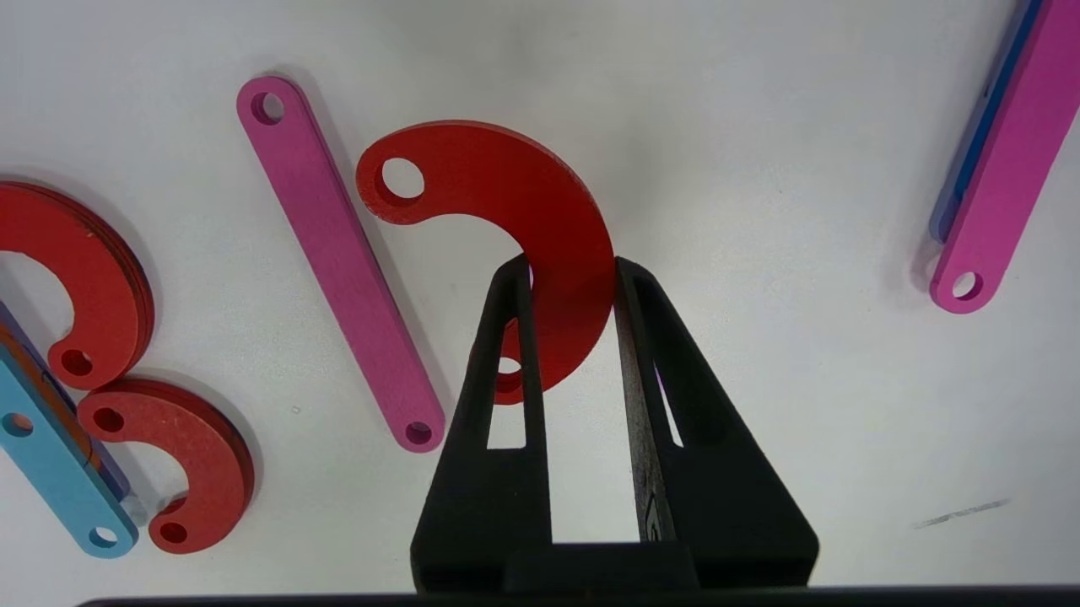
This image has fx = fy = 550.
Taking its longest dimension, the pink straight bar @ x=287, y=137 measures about 128 millimeters.
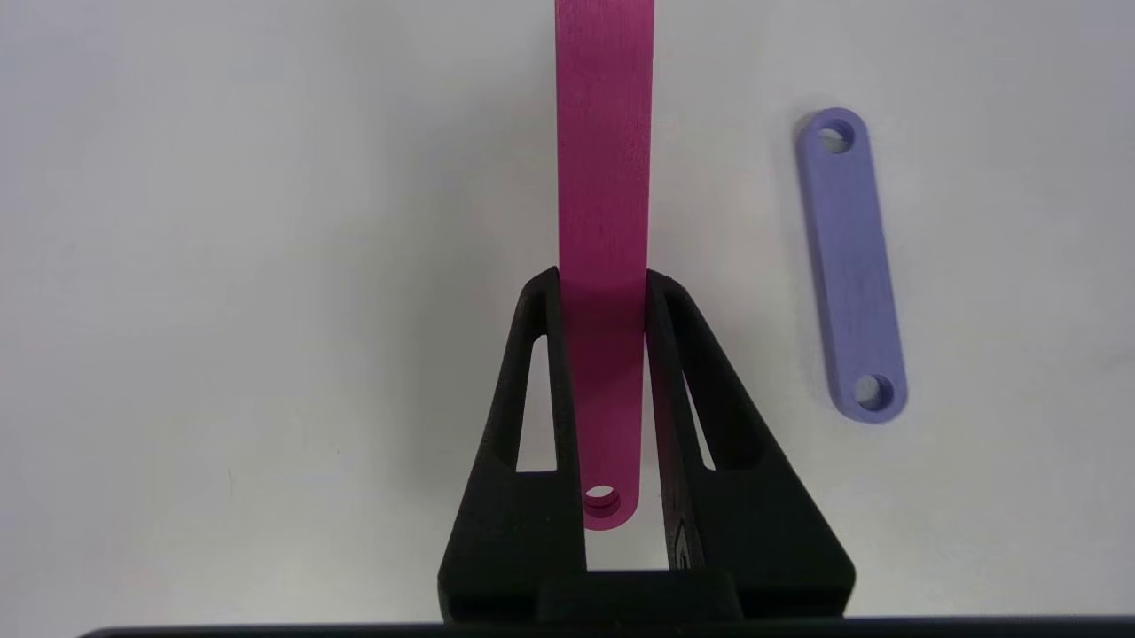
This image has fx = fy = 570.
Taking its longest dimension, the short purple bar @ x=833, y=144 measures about 87 millimeters.
